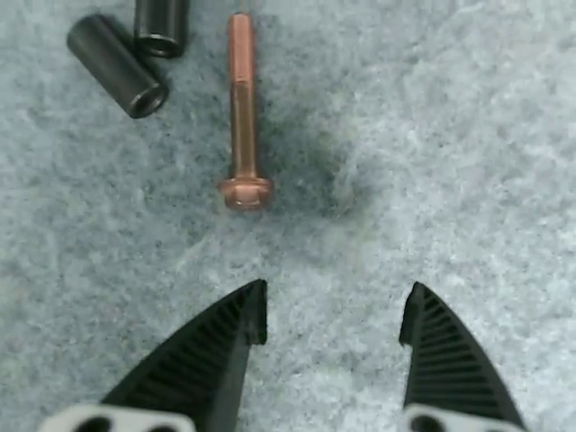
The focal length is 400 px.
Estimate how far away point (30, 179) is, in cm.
14.9
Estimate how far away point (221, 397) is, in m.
0.09
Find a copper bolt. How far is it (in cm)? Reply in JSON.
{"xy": [240, 98], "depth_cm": 14.9}
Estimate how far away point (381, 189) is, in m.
0.16
